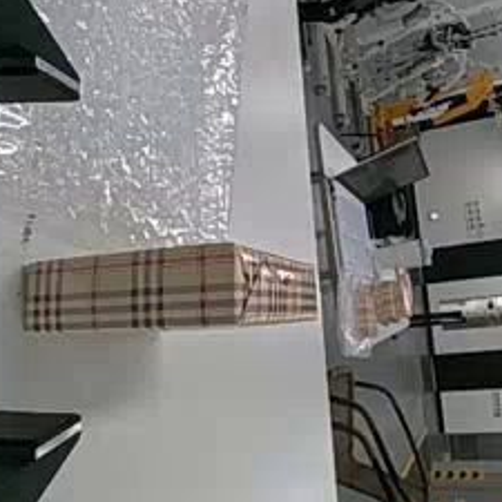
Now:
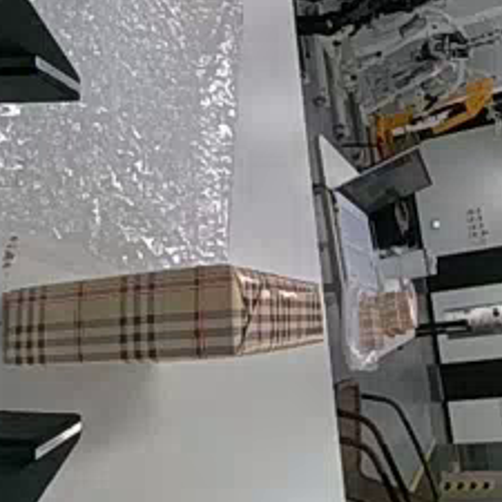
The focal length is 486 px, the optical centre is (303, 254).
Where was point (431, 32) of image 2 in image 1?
[434, 22]
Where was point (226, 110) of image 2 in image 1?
[229, 98]
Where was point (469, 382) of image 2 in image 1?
[462, 373]
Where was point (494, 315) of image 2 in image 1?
[488, 308]
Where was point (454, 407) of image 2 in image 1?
[446, 397]
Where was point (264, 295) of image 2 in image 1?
[263, 272]
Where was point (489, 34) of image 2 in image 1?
[492, 26]
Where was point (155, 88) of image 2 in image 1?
[162, 76]
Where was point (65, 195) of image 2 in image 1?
[79, 176]
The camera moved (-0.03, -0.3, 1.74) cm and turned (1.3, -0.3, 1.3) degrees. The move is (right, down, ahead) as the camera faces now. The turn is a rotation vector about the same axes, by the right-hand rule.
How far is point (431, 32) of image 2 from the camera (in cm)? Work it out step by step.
Same point in image 1: (434, 22)
Lens distortion: small
With the camera's turn undone = (434, 22) rotated by (-1.3, 0.3, -1.3) degrees = (430, 32)
Parallax in x = 430 − 431 = -1 px, too small to triangulate
Estimated depth ≈ 418.0 cm
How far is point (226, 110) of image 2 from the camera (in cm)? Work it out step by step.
Same point in image 1: (229, 98)
Lens distortion: small
With the camera's turn undone = (229, 98) rotated by (-1.3, 0.3, -1.3) degrees = (229, 112)
Parallax in x = 229 − 226 = 3 px, too small to triangulate
Estimated depth ≈ 42.5 cm
